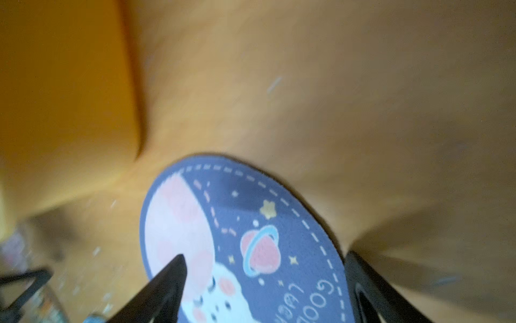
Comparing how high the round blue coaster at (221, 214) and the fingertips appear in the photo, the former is higher.
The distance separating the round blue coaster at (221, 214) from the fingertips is 1.5 in.
